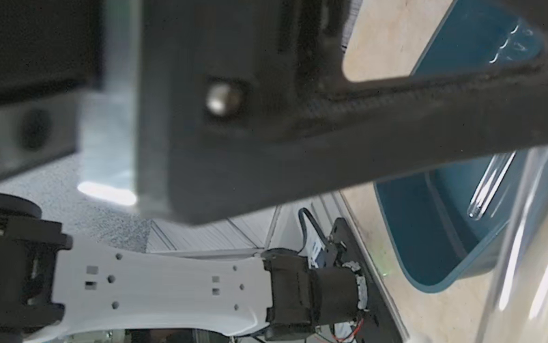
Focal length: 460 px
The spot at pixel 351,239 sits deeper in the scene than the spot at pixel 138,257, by 14 cm.
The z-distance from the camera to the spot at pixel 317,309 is 53 cm.
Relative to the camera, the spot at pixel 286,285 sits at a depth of 51 cm.
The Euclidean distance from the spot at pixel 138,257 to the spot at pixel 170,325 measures 7 cm.
